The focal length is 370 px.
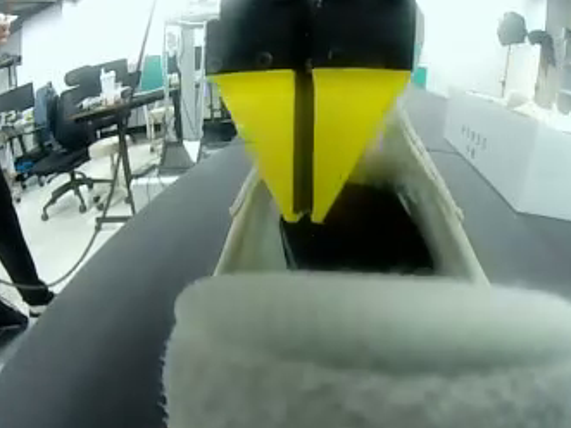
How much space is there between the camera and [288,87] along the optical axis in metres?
0.080

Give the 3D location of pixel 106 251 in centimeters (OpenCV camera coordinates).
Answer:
(-15.2, 2.3, 28.1)

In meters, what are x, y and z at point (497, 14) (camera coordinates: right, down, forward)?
(2.380, -2.659, 3.491)

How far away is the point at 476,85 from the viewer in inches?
152.76

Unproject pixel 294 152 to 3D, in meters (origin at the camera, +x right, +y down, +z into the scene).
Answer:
(0.002, -0.015, 0.087)

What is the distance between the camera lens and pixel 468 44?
370.9 cm

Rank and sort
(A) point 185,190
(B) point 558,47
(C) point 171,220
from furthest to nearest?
(B) point 558,47, (A) point 185,190, (C) point 171,220

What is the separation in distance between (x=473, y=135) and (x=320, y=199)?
481 mm

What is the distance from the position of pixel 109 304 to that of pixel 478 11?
4.823 m

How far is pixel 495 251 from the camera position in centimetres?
25.1

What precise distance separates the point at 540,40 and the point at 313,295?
5.148m

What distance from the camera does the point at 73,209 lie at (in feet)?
8.702

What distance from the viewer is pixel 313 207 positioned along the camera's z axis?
9.2 cm

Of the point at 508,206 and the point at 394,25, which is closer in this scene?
the point at 394,25

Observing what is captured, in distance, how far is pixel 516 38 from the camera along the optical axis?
3.498 metres

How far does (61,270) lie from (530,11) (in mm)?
5384

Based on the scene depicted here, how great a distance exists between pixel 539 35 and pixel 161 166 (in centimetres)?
453.1

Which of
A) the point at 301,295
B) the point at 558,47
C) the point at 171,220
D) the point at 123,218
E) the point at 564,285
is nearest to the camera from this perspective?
the point at 301,295

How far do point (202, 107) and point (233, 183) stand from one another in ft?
6.691

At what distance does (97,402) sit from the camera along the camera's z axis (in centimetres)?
14.2

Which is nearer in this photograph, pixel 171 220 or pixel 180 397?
pixel 180 397

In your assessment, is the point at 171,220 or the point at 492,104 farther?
the point at 492,104

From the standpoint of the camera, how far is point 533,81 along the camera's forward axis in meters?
3.677
